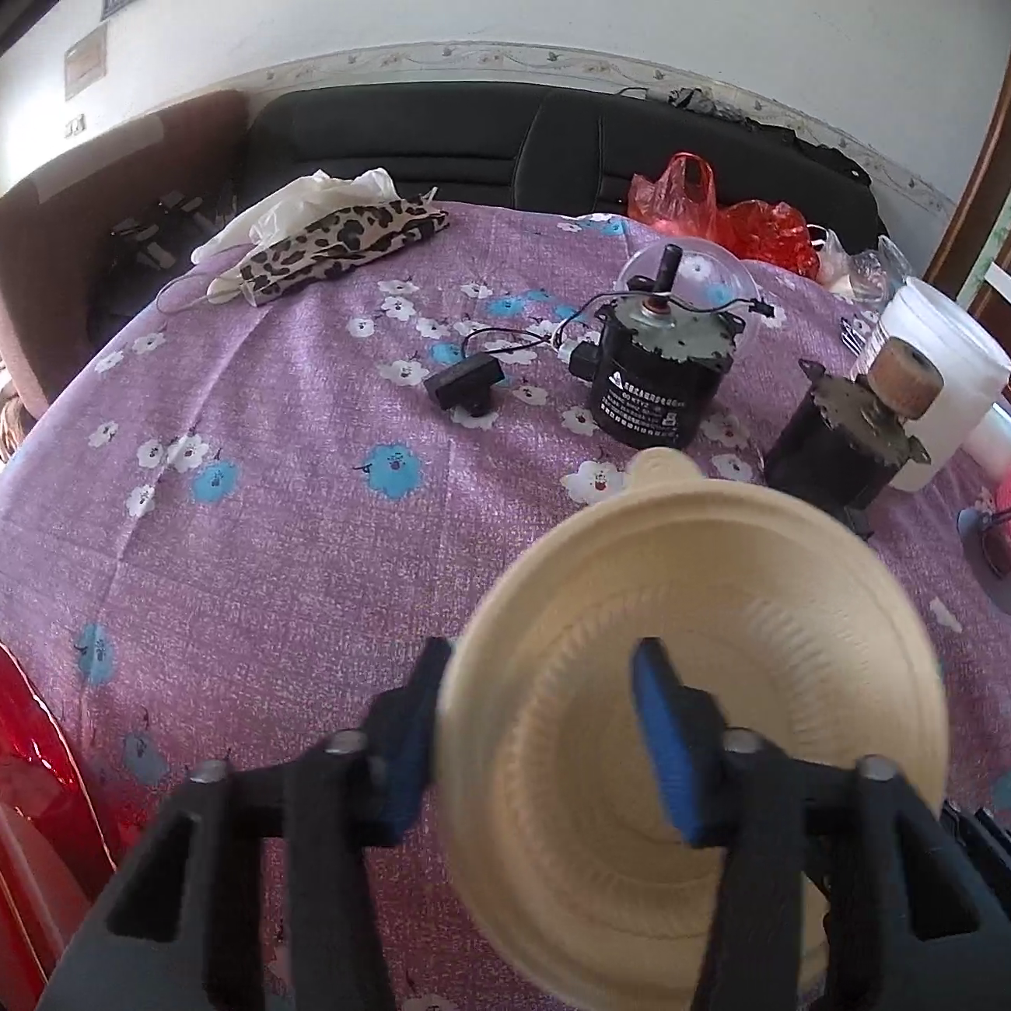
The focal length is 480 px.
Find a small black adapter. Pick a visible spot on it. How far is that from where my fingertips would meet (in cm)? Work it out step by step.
Where the fingertips would meet: pixel (543, 648), depth ~ 13.1 cm
Small black adapter: pixel (467, 386), depth ~ 20.8 cm
Ahead = object depth - fingertip depth = 20.8 - 13.1 = 7.7 cm
Right of the fingertips ~ -3.4 cm
Down from the fingertips ~ -9.7 cm
Total distance = sqrt(ahead**2 + right**2 + down**2) = sqrt(7.7**2 + (-3.4)**2 + (-9.7)**2) = 12.8 cm
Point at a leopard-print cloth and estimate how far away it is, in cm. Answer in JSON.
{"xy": [335, 242], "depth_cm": 27.8}
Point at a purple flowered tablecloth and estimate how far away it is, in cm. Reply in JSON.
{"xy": [273, 506], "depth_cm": 17.4}
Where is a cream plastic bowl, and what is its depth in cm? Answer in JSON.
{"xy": [739, 662], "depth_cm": 13.1}
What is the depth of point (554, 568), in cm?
10.9
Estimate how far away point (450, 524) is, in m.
0.181
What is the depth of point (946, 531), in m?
0.221
